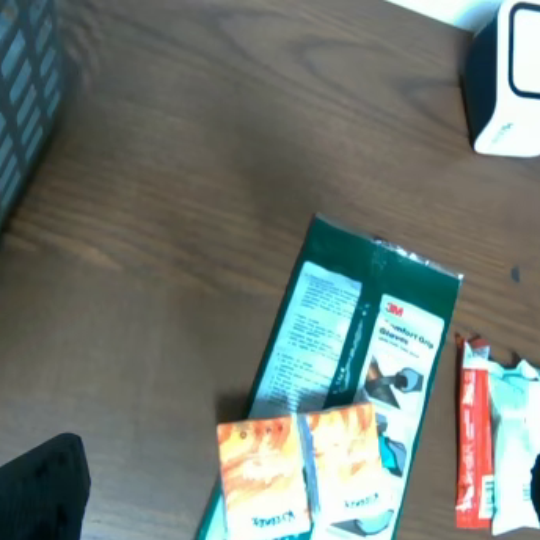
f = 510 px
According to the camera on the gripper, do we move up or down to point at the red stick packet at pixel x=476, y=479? down
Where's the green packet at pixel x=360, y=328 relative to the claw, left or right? right
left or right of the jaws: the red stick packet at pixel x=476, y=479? right
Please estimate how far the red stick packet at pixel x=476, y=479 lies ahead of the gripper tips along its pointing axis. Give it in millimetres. 219
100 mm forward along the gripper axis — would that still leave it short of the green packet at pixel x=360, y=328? yes
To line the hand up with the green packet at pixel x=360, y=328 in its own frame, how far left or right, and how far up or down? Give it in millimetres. right by 42, down by 141
